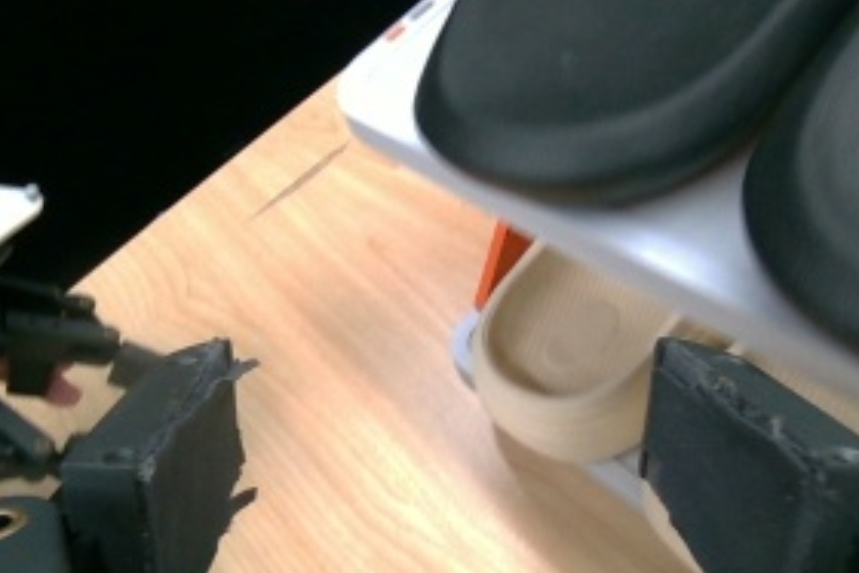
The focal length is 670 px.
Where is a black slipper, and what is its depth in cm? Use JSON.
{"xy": [599, 81], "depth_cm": 17.4}
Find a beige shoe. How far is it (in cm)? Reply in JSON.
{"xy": [572, 326], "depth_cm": 29.3}
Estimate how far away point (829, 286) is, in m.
0.130
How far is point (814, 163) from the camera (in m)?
0.140
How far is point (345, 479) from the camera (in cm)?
33.5
